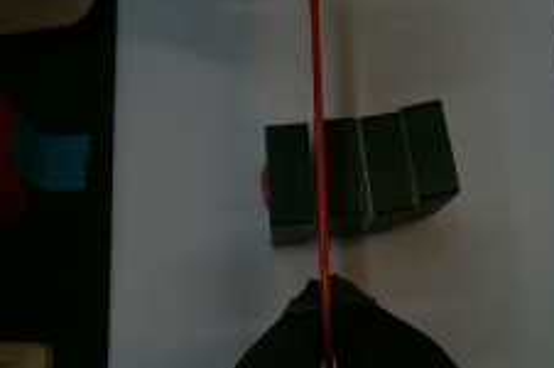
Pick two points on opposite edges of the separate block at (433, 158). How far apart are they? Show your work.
Actual size ≈ 1.8 cm
Edge pixels: (412, 160), (451, 157)
Size in pixels = √((451 - 412)² + (160 - 157)²) = 39 px
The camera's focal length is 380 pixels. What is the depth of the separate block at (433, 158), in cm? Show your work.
Distance from the camera = focal length × actual size / size in pixels = 380 × 1.8 / 39 = 17.5 cm
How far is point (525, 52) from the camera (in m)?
0.241
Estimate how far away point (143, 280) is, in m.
0.210
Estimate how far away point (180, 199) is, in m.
0.217
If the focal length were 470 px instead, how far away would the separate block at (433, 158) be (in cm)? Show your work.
Distance from the camera = focal length × actual size / size in pixels = 470 × 1.8 / 39 = 21.7 cm
